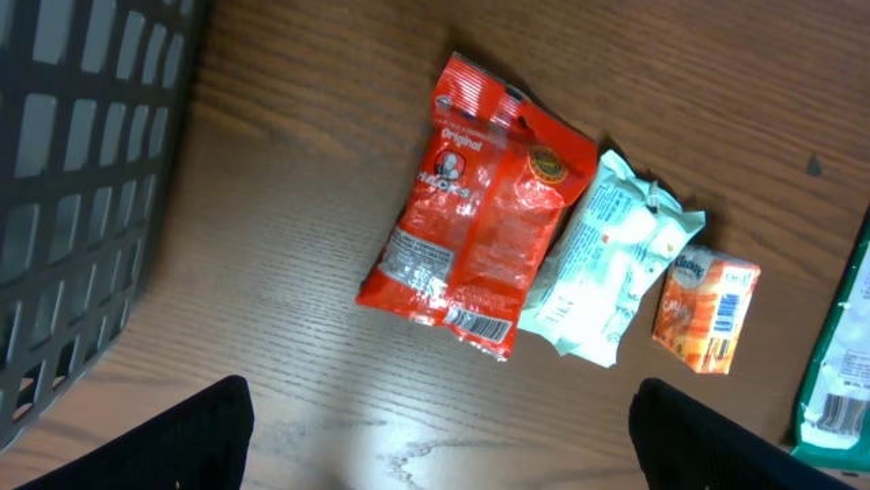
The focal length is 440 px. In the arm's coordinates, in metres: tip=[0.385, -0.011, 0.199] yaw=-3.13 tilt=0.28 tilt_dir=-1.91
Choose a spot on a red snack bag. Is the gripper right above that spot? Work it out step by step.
Red snack bag: at (509, 162)
Where the gripper would land: (406, 245)
Error right in the picture ≈ 0.059 m
Error up in the picture ≈ 0.049 m
Picture right, in the arm's axes = (cos(yaw), sin(yaw)) = (cos(-3.13), sin(-3.13)) = (-1.000, -0.012)
Picture up, in the arm's axes = (-sin(yaw), cos(yaw)) = (0.012, -1.000)
Move = error right × picture right + error up × picture up = 0.059 × (-1.000, -0.012) + 0.049 × (0.012, -1.000) = (-0.058, -0.050) m
Goal = tip + move = (0.385, -0.011) + (-0.058, -0.050) = (0.327, -0.061) m
Distance to move = √((-0.058)² + (-0.050)²) = 0.077 m
Lined up (within 0.02 m)? 0.077 ≥ 0.02, so no
